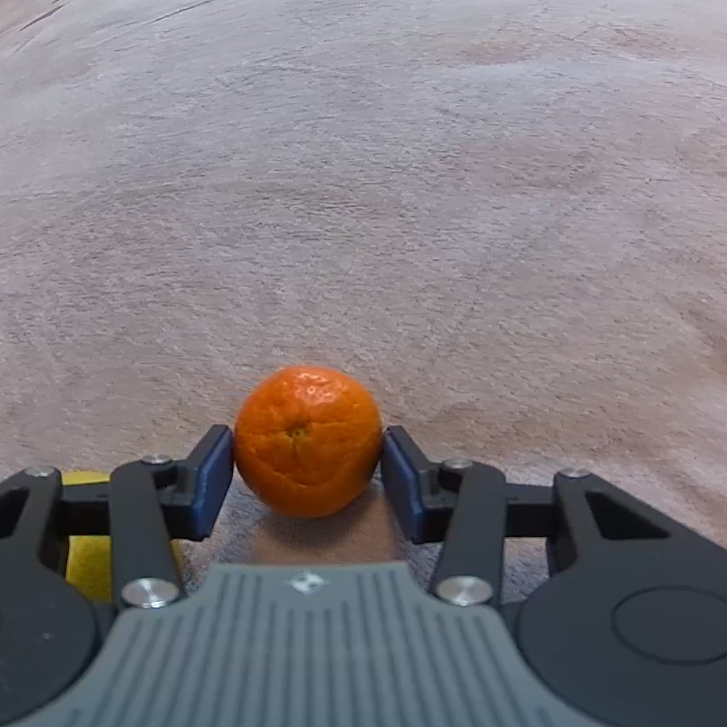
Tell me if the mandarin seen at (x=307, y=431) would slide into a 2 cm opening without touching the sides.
No
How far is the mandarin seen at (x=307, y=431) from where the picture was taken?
Estimated at 5.1 in.
